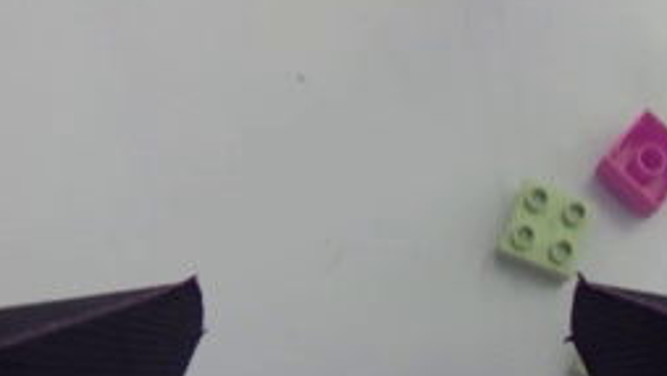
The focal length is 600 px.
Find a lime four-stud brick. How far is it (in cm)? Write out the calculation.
Position in the image: (547, 227)
Endpoints: (531, 270), (560, 193)
Span in the image = sqrt((560 - 531)**2 + (270 - 193)**2) = 82 px
Physical span ~ 3.2 cm
Distance from the camera = focal length * physical span / span in the image = 600 * 3.2 / 82 = 23.4 cm
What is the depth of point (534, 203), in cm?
22.9
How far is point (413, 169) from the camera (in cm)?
25.9
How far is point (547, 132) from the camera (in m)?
0.260
